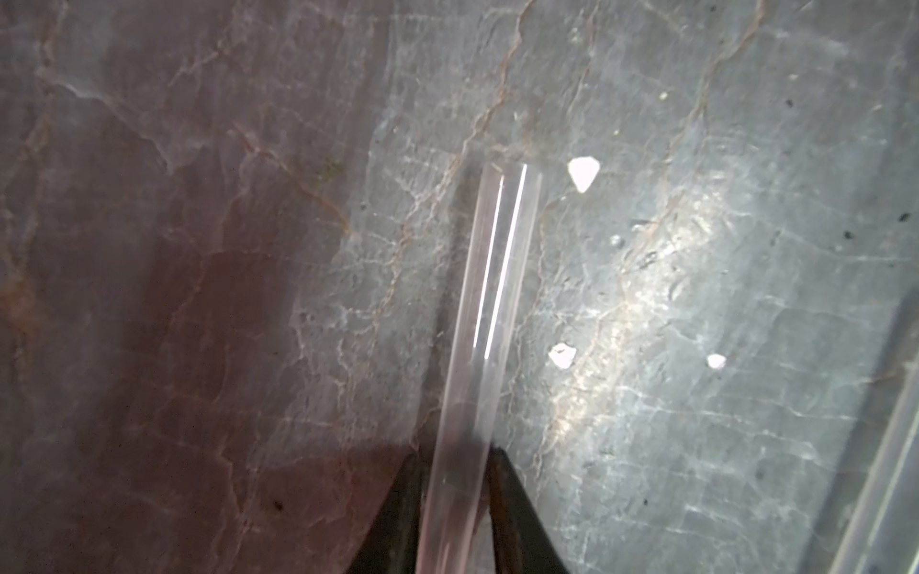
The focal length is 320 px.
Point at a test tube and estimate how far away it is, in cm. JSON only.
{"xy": [512, 182], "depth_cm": 9.0}
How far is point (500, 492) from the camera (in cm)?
7.8
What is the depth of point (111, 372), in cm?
9.8
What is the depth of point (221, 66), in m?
0.089
